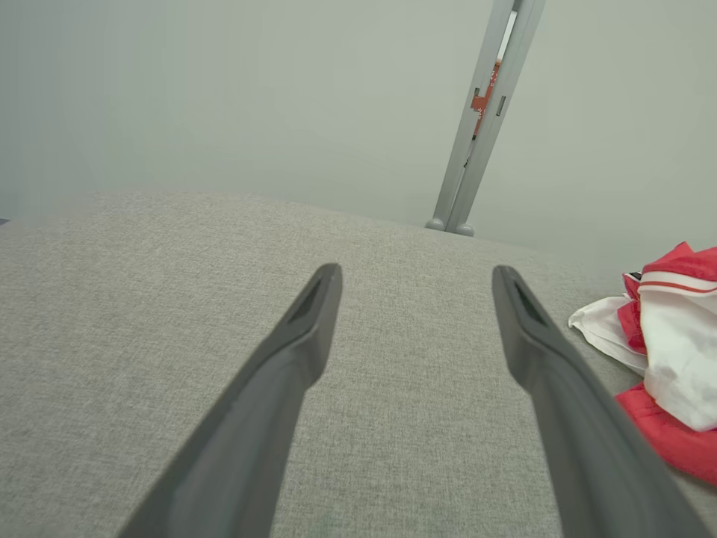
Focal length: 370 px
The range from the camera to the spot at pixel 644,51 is 21.4 inches.
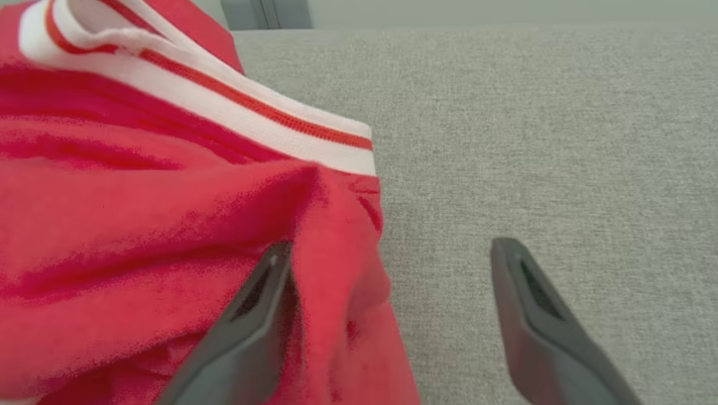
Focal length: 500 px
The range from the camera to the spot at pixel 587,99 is 9.9 inches.
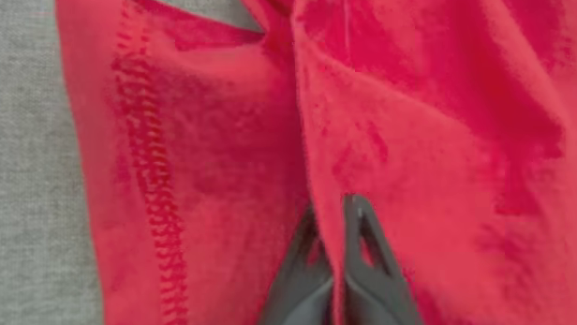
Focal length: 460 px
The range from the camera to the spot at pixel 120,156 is 4.2 inches.
